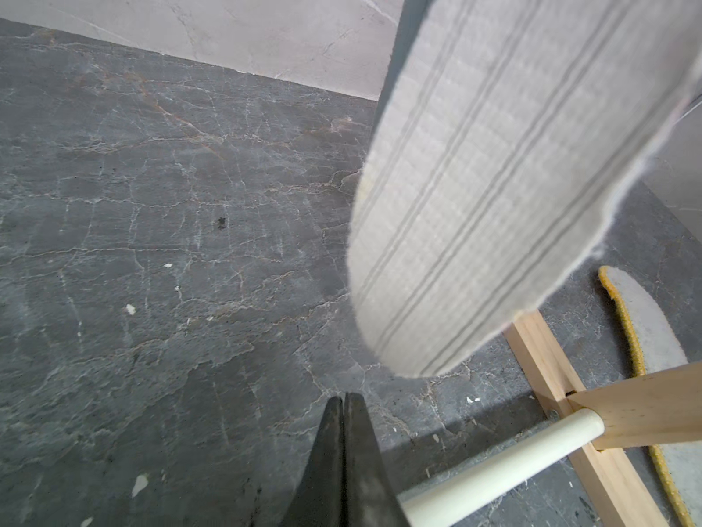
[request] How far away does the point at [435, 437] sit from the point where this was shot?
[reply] Roughly 0.157 meters.
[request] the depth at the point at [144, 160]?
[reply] Roughly 0.186 meters.
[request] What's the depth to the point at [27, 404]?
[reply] Roughly 0.113 meters.
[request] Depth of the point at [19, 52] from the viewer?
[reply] Roughly 0.197 meters.
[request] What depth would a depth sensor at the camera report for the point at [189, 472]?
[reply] Roughly 0.119 meters.
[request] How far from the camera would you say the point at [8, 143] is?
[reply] Roughly 0.163 meters.
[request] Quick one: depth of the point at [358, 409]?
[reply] Roughly 0.082 meters.
